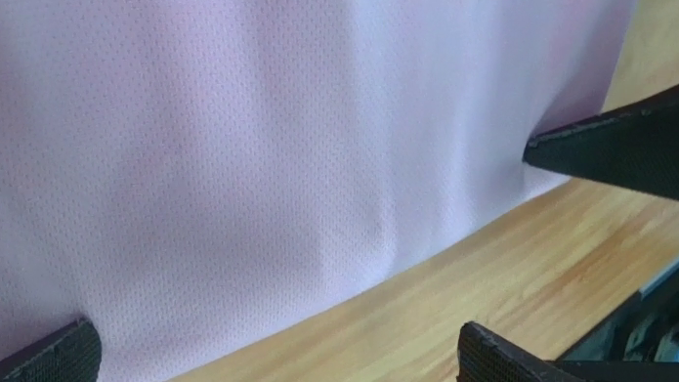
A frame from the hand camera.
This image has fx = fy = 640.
How far away is the pink cloth near column 204, row 96 from the hand's fingertips, in cm? Round it. Number only.
=> 6
